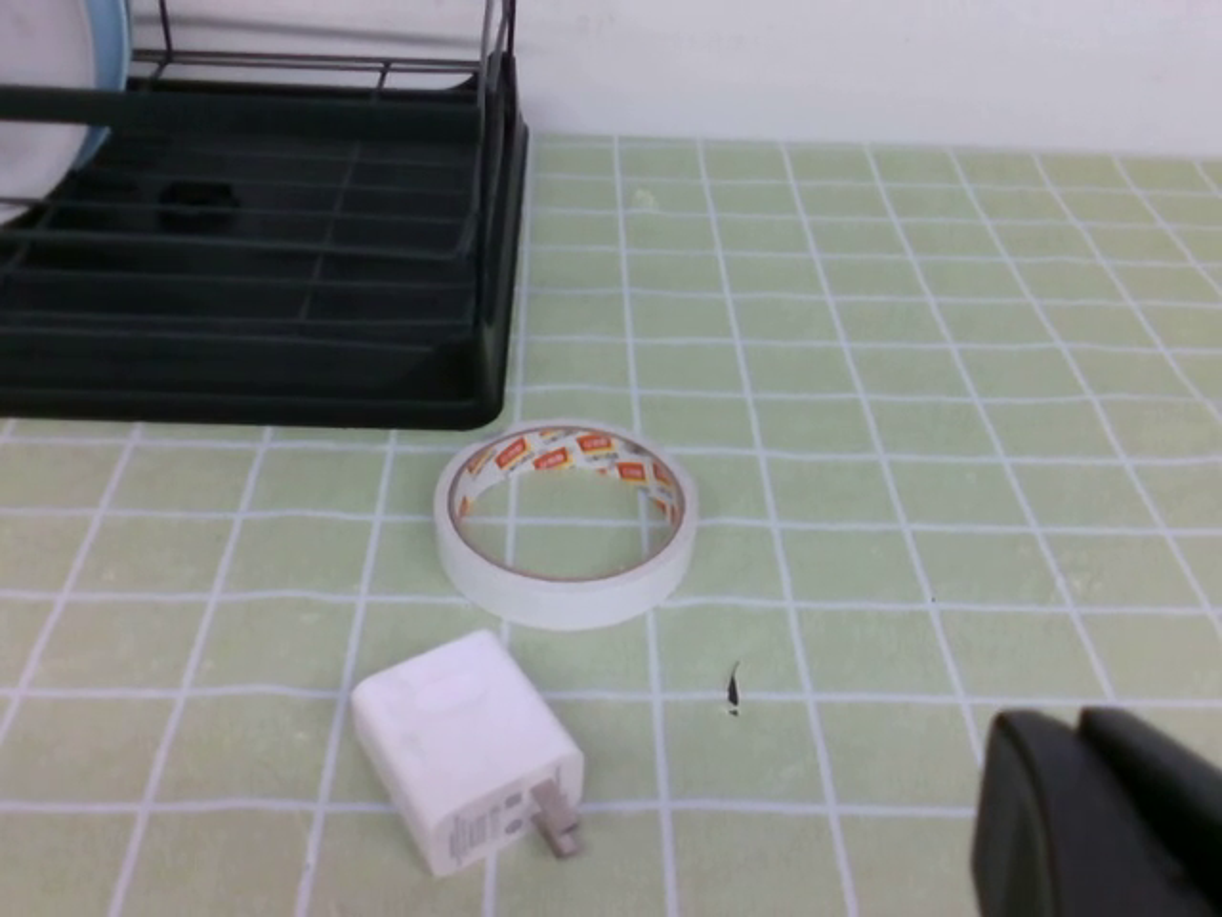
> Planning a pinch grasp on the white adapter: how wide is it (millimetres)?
51
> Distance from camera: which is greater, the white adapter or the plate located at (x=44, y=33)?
plate
